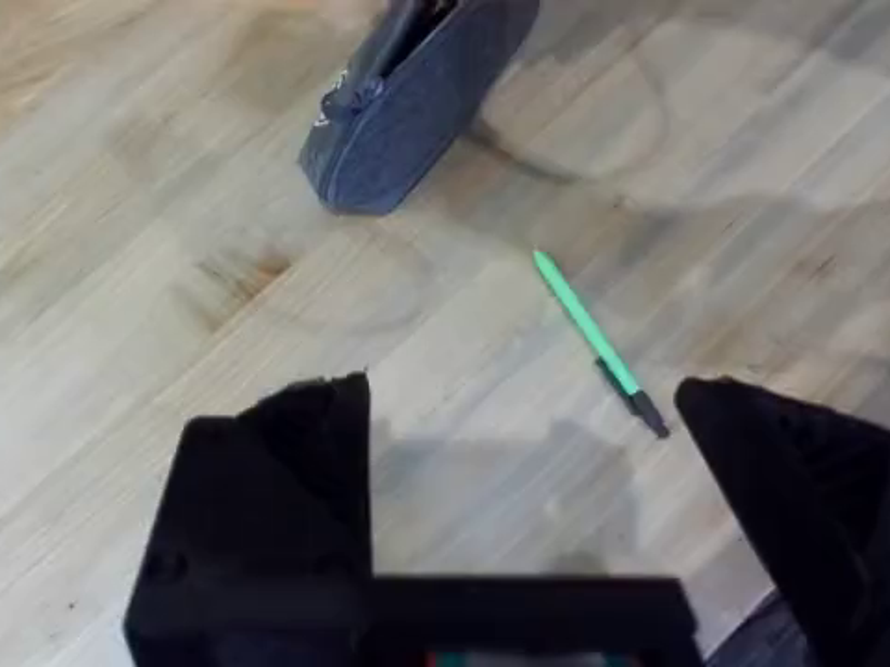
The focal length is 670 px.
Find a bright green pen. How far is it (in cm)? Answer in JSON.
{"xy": [642, 406], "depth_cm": 43.0}
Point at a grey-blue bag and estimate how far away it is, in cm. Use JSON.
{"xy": [403, 100], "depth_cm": 39.1}
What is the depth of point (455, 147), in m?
0.477
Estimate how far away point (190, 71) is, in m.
0.497
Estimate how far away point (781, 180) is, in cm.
46.4
